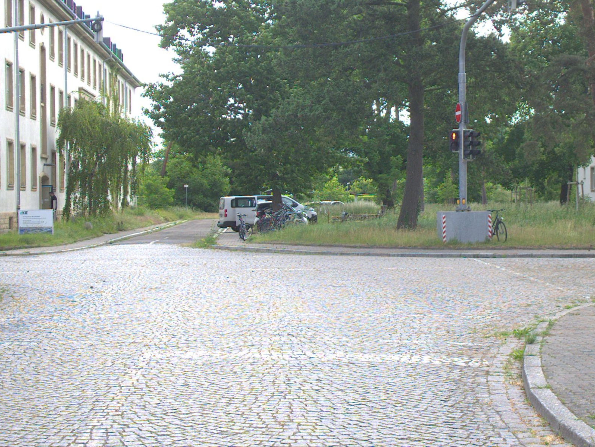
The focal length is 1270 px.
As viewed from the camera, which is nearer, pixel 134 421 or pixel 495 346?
pixel 134 421

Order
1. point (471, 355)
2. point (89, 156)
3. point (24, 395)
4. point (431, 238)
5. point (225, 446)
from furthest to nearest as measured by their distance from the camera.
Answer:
point (89, 156), point (431, 238), point (471, 355), point (24, 395), point (225, 446)

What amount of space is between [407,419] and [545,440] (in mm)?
1132

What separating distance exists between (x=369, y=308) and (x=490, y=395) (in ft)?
24.5

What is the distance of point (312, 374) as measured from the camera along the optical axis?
448 inches

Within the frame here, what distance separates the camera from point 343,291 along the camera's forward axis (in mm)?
21118

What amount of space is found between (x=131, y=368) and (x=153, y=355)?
3.48ft

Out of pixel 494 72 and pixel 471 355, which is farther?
pixel 494 72

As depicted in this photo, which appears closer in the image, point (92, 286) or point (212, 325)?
point (212, 325)

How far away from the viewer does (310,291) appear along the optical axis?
21254mm

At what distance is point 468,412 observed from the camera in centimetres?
948

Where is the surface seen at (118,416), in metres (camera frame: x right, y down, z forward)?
(-1.29, 1.38, 9.17)

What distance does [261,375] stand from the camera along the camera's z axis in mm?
11220

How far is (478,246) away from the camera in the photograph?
36.7 meters

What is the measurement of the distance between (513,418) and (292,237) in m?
34.4

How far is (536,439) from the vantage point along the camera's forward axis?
848 cm

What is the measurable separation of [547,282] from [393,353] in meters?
11.3

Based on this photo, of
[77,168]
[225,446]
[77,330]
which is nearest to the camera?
[225,446]

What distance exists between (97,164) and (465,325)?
5356 centimetres

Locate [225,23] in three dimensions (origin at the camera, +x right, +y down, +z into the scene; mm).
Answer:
(-3284, -9073, 58260)

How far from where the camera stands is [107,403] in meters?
9.76

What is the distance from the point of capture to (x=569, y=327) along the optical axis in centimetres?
1496

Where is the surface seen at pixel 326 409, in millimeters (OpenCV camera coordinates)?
(216, 1388, 9617)
